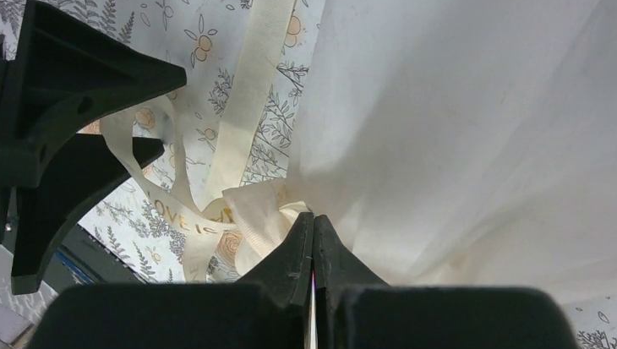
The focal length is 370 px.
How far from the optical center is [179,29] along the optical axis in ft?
0.754

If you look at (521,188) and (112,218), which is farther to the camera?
(112,218)

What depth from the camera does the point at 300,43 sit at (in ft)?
0.660

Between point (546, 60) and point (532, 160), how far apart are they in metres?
0.044

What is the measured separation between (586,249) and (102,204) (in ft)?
1.150

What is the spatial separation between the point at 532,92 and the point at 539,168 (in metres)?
0.034

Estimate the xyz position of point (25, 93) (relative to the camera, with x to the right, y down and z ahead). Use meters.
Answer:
(-0.111, -0.032, 0.145)

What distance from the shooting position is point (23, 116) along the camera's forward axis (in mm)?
141

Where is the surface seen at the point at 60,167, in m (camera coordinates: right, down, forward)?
(-0.150, -0.004, 0.222)

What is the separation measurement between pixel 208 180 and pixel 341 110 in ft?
0.393

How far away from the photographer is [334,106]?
19.7 centimetres

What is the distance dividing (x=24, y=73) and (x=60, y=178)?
0.090 m

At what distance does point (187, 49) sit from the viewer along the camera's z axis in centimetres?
23.3

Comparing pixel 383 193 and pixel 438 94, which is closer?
pixel 438 94

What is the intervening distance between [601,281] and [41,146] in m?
0.245

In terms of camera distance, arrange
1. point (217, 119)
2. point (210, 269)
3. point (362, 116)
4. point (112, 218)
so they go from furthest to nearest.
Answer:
point (112, 218)
point (210, 269)
point (217, 119)
point (362, 116)

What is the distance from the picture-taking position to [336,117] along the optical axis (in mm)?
197

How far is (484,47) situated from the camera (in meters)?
0.159

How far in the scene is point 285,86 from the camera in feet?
0.702

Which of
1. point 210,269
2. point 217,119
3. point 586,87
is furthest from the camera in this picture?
point 210,269

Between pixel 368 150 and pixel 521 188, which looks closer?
pixel 521 188

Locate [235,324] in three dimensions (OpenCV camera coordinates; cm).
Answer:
(-0.6, 1.3, 3.1)

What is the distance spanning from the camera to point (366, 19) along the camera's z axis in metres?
0.178
